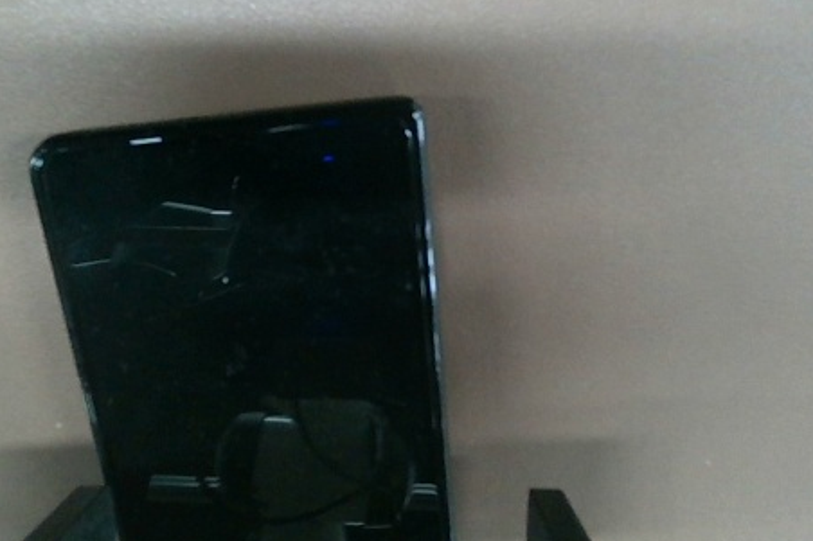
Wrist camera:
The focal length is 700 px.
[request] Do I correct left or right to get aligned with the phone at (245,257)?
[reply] left
